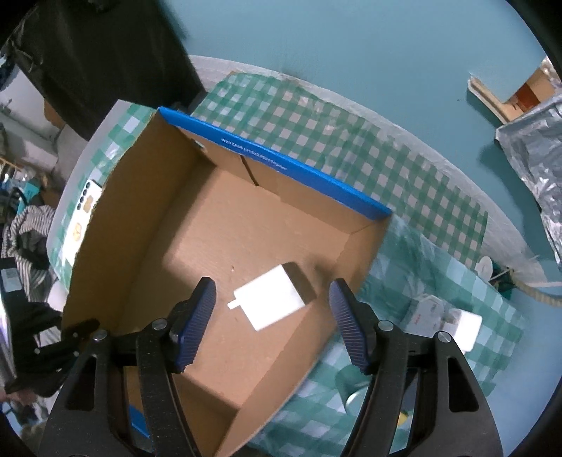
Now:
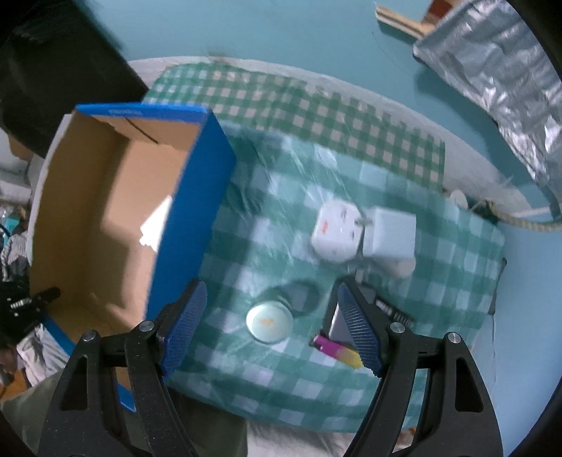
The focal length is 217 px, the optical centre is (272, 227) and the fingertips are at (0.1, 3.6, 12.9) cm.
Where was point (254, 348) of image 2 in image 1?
[322, 410]
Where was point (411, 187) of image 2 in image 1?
[476, 282]
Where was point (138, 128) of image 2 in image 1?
[247, 166]
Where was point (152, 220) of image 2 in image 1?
[254, 287]
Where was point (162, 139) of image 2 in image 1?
[272, 188]
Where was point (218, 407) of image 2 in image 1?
[263, 451]
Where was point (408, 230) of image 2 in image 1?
[475, 328]
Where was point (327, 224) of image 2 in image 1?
[420, 316]
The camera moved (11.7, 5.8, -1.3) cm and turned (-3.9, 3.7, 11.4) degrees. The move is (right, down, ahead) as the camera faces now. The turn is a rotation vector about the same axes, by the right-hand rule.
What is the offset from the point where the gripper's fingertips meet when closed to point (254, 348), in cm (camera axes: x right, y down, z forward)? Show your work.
Same point in image 1: (322, 410)
Lens distortion: too large to triangulate
Estimated depth: about 23.2 cm
Right of the camera: about -2.1 cm
Down from the camera: about 14.7 cm
Offset = (right, down, depth) - fingertips = (-2.1, 14.7, 23.2) - (0.1, 3.6, 12.9) = (-2.2, 11.1, 10.3) cm
Between the fingers? no
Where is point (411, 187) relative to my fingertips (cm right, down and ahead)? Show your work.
Same point in image 1: (476, 282)
Lens distortion: too large to triangulate
Estimated depth: about 23.5 cm
Right of the camera: about 17.9 cm
Down from the camera: about -5.1 cm
Offset = (right, down, depth) - fingertips = (17.9, -5.1, 23.5) - (0.1, 3.6, 12.9) = (17.8, -8.7, 10.6) cm
Between the fingers? no
